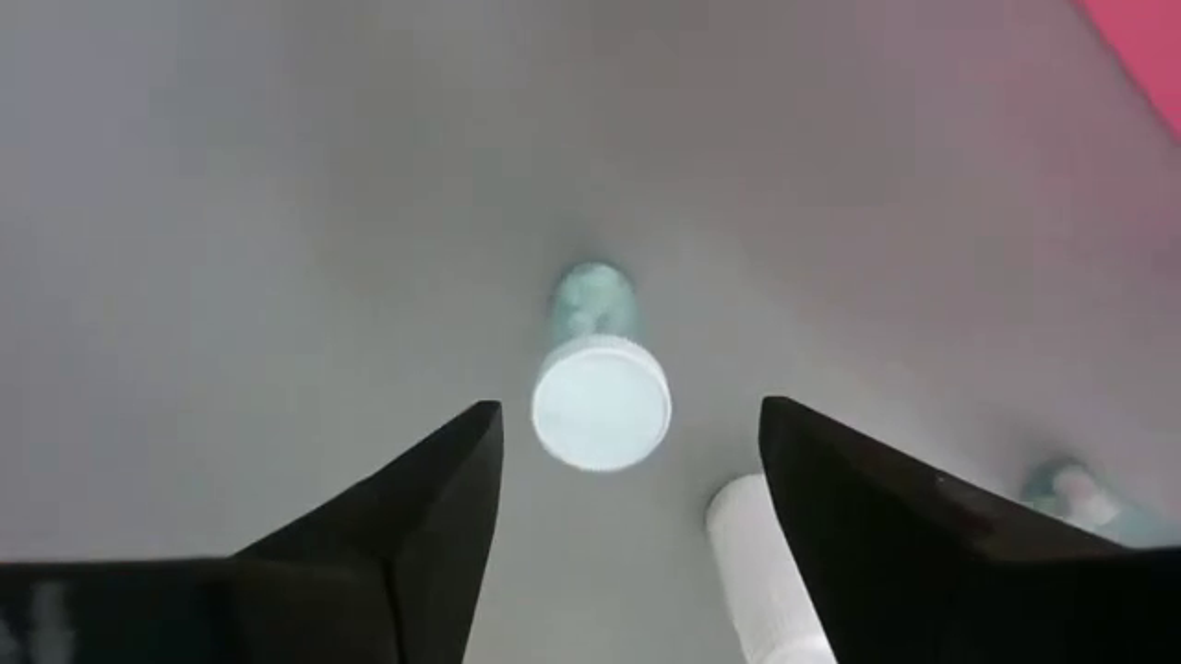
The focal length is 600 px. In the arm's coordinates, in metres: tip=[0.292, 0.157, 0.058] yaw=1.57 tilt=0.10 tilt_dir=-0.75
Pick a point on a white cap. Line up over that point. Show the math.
White cap: at (600, 401)
Going straight down, the gripper lands at: (646, 428)
Gap right in the picture ≈ -0.008 m
Gap up in the picture ≈ 0.009 m
Picture right, in the arm's axes = (cos(yaw), sin(yaw)) = (cos(1.57), sin(1.57)) = (0.001, 1.000)
Picture up, in the arm's axes = (-sin(yaw), cos(yaw)) = (-1.000, 0.001)
Move = gap right × picture right + gap up × picture up = -0.008 × (0.001, 1.000) + 0.009 × (-1.000, 0.001) = (-0.009, -0.008) m
Target = tip + move = (0.292, 0.157) + (-0.009, -0.008) = (0.283, 0.149) m
Distance to move = √((-0.009)² + (-0.008)²) = 0.012 m
Lined up before the move (within 0.02 m)? 0.012 < 0.02, so yes
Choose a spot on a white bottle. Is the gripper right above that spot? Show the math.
White bottle: at (757, 556)
Going straight down, the gripper lands at: (646, 428)
Gap right in the picture ≈ 0.035 m
Gap up in the picture ≈ -0.066 m
Picture right, in the arm's axes = (cos(yaw), sin(yaw)) = (cos(1.57), sin(1.57)) = (0.001, 1.000)
Picture up, in the arm's axes = (-sin(yaw), cos(yaw)) = (-1.000, 0.001)
Move = gap right × picture right + gap up × picture up = 0.035 × (0.001, 1.000) + (-0.066) × (-1.000, 0.001) = (0.066, 0.035) m
Target = tip + move = (0.292, 0.157) + (0.066, 0.035) = (0.358, 0.192) m
Distance to move = √(0.066² + 0.035²) = 0.075 m
Lined up (within 0.02 m)? 0.075 ≥ 0.02, so no
